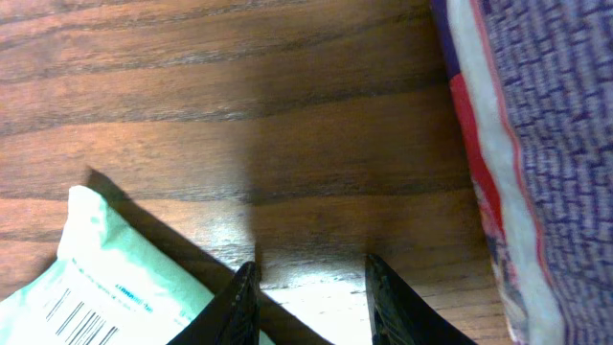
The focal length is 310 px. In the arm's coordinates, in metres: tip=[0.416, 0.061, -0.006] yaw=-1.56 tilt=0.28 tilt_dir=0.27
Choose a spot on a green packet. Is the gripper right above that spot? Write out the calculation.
Green packet: pixel (113, 295)
Spot straight below the gripper: (304, 276)
Offset right in the image ≈ -0.055 m
Offset up in the image ≈ -0.001 m
Image right, in the arm's axes = (cos(yaw), sin(yaw)) = (cos(-1.56), sin(-1.56)) = (0.011, -1.000)
Image up, in the arm's axes = (-sin(yaw), cos(yaw)) = (1.000, 0.011)
Move = offset right · image right + offset up · image up = -0.055 · (0.011, -1.000) + (-0.001) · (1.000, 0.011) = (-0.002, 0.055) m
Goal = tip + move = (0.416, 0.061) + (-0.002, 0.055) = (0.414, 0.116) m
Length of the move = √((-0.002)² + 0.055²) = 0.055 m
Lined up (within 0.02 m)? 0.055 ≥ 0.02, so no
